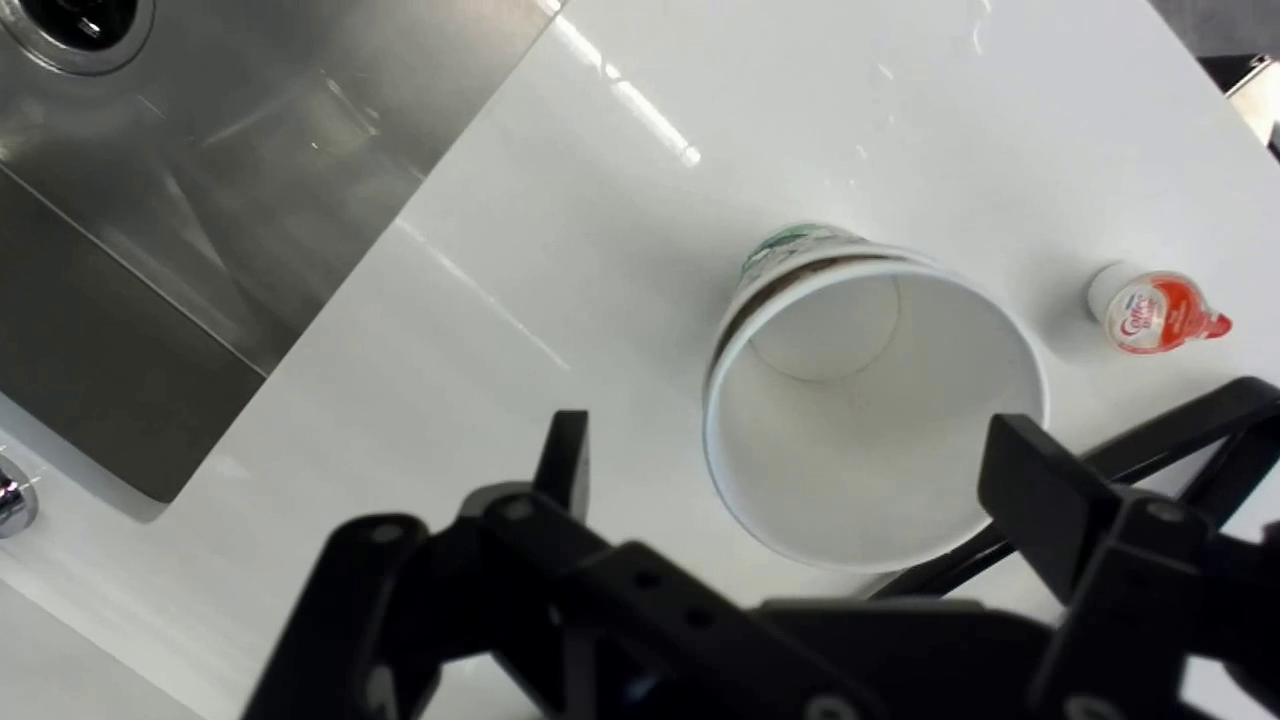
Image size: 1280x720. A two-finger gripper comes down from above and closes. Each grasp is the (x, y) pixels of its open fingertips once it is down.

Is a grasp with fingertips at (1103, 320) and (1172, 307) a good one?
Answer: No

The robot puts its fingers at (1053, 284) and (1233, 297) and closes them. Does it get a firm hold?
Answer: Yes

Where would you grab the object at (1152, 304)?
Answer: [[1127, 359], [1153, 233]]

